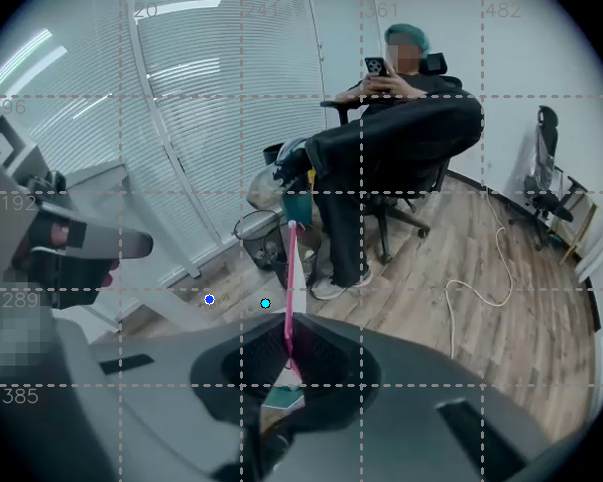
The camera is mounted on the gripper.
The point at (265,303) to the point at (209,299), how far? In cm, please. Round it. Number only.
32
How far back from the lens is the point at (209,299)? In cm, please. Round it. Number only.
73
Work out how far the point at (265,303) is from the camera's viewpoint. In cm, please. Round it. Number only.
70
